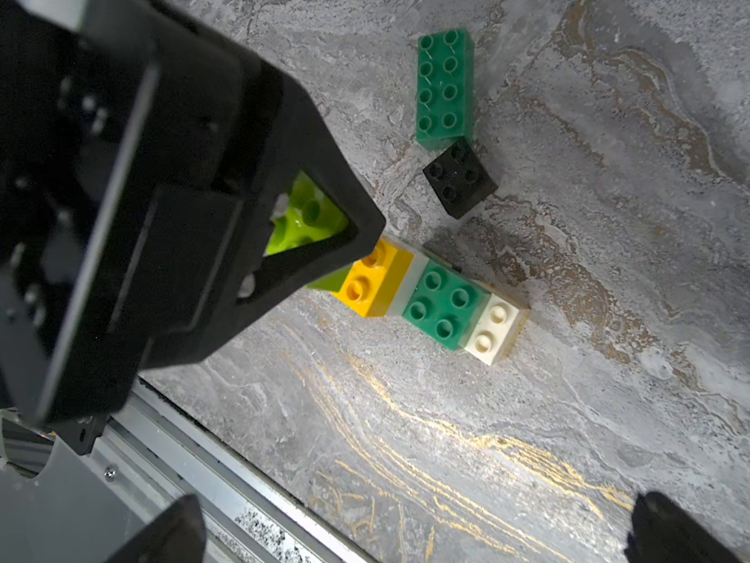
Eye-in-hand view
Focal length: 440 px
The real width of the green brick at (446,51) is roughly 34 millimeters.
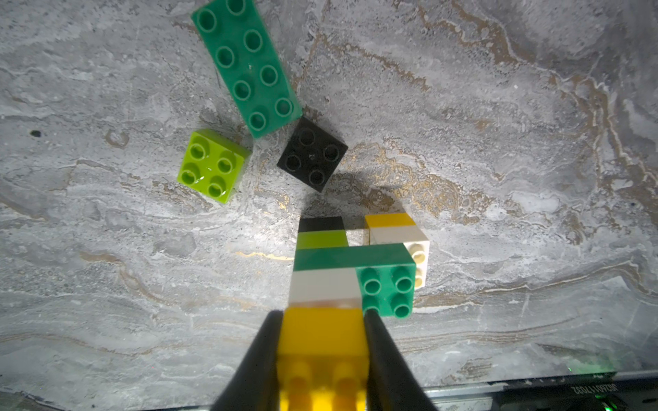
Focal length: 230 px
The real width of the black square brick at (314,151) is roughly 31 millimeters.
